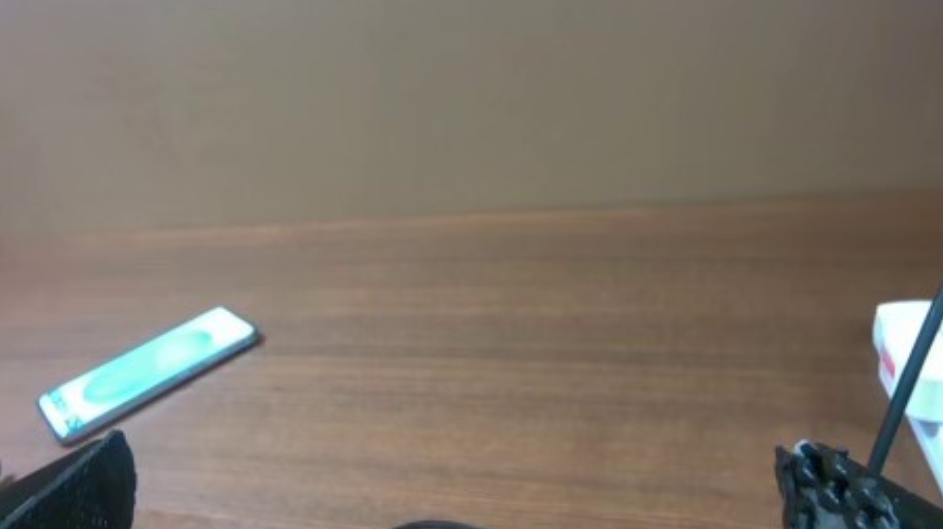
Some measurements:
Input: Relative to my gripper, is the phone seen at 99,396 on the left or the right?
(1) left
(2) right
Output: (1)
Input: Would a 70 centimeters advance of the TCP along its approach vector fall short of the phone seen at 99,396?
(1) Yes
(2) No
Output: (2)
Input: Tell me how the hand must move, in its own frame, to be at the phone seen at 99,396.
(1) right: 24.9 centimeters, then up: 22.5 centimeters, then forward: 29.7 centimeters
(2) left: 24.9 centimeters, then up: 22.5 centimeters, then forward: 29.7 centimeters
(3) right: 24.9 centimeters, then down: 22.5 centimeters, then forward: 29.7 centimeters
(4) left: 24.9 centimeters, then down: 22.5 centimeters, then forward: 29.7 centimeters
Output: (4)
